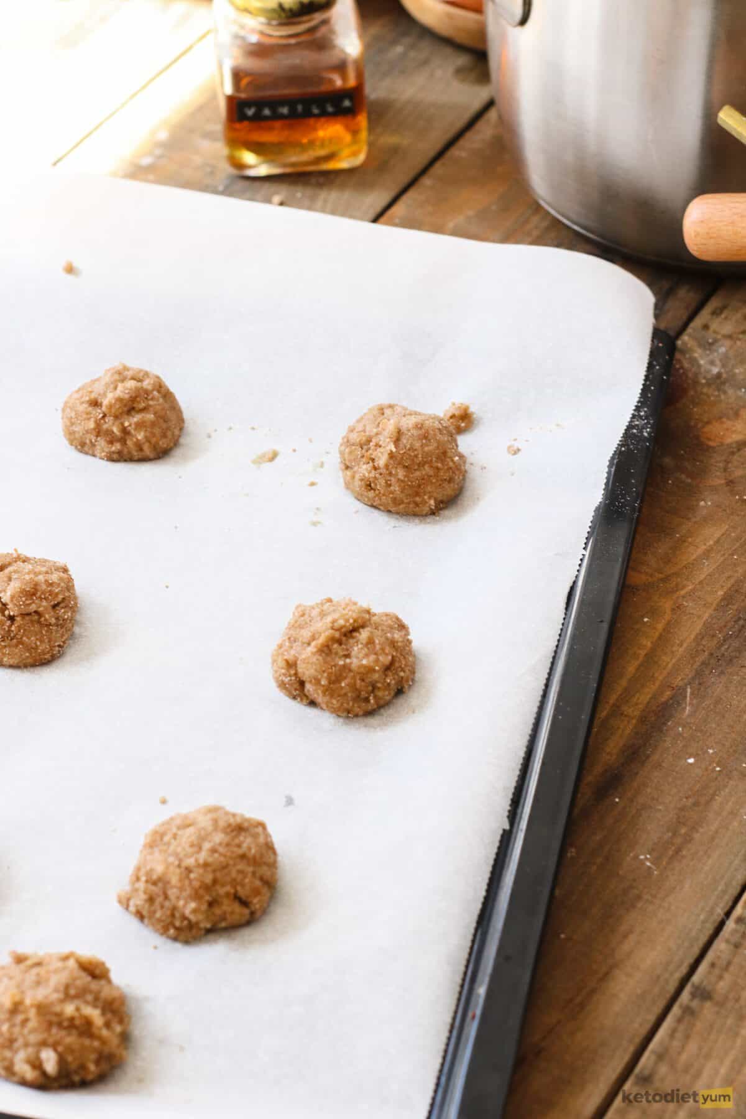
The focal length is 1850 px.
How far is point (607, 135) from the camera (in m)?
0.634
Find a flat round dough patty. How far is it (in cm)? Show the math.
Location: (202, 873)
Edges: (123, 906), (273, 844)
Span in the image = sqrt((273 - 123)**2 + (906 - 844)**2) = 162 px
True span ~ 4.5 cm
Depth = focal length * true span / span in the image = 1850 * 4.5 / 162 = 51.4 cm
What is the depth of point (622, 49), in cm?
60.9
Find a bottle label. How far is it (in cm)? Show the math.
Location: (294, 107)
Edges: (236, 112), (354, 103)
Span in the image = sqrt((354 - 236)**2 + (112 - 103)**2) = 118 px
True span ~ 4.5 cm
Depth = focal length * true span / span in the image = 1850 * 4.5 / 118 = 70.6 cm
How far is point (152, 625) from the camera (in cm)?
58.1
